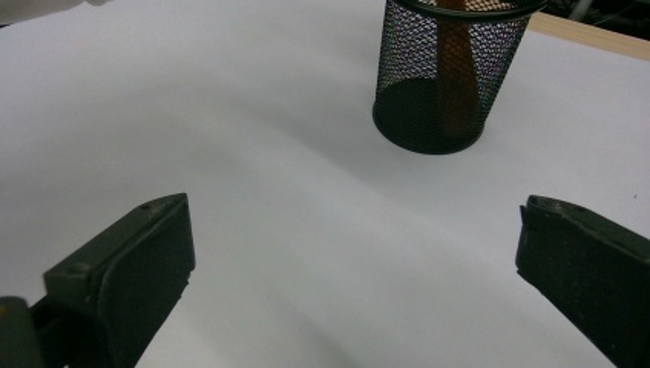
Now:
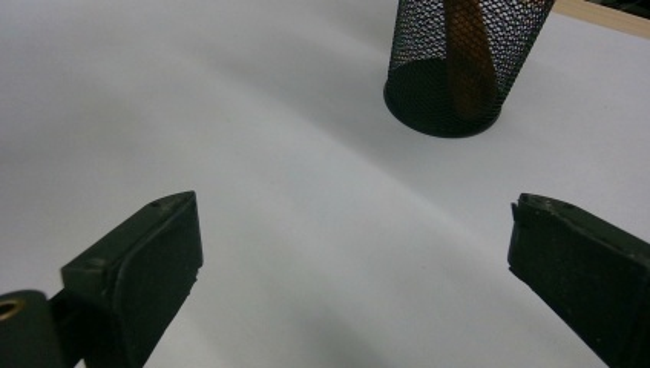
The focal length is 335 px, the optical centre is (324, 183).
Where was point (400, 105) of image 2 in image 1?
[389, 124]
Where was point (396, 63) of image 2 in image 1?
[383, 83]
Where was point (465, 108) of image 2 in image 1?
[450, 125]
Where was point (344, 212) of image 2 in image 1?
[337, 230]
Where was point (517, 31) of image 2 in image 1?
[496, 53]
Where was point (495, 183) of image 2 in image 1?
[483, 197]
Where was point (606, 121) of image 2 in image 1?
[584, 134]
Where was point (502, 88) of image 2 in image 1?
[484, 105]
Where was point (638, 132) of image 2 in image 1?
[614, 144]
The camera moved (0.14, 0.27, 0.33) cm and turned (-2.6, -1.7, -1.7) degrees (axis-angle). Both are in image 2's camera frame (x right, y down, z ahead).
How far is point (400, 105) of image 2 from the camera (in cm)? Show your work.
Same point in image 1: (389, 124)
Lens distortion: small
With the camera's turn undone = (389, 124) rotated by (2.6, 1.7, 1.7) degrees = (402, 110)
Disparity in y = 110 - 105 = 5 px, too small to triangulate
Depth by eye: about 22.4 cm
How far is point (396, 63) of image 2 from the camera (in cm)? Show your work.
Same point in image 1: (383, 83)
Lens distortion: small
With the camera's turn undone = (383, 83) rotated by (2.6, 1.7, 1.7) degrees = (397, 68)
Disparity in y = 68 - 63 = 5 px, too small to triangulate
Depth by eye: about 21.3 cm
